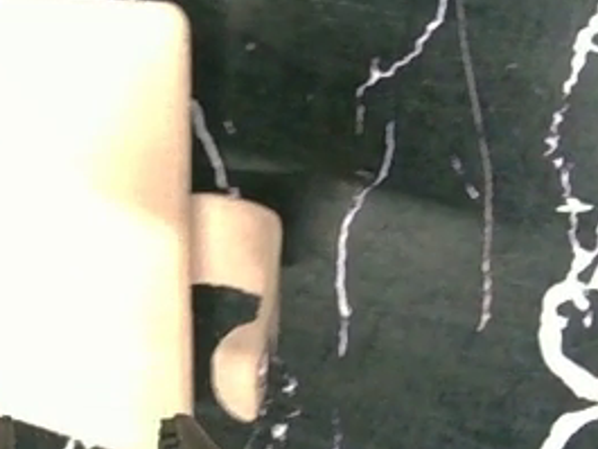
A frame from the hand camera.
### Estimate the distance between the camera and the surface at (x=68, y=206). Report lengths in inches. A rough figure will do.
8

### Estimate the distance between the camera and the surface at (x=98, y=256). Report lengths in inches. A rough figure will do.
8

### Estimate the distance between the camera and the surface at (x=32, y=118). Report lengths in inches. A rough figure will do.
8

### Estimate the distance between the camera and the surface at (x=287, y=222). Report lengths in inches. A rough figure will do.
8

### Estimate the distance between the camera and the surface at (x=276, y=82). Report lengths in inches. A rough figure will do.
8

### Estimate the distance between the camera and the surface at (x=283, y=208). Report lengths in inches. A rough figure will do.
8

### How far away does the surface at (x=66, y=301) sit from the point where this was shot (inches)? A rough figure will do.
9

### Calculate the distance from the surface at (x=287, y=222) to the surface at (x=66, y=301). Report lengths in inches. A rough figure will do.
2

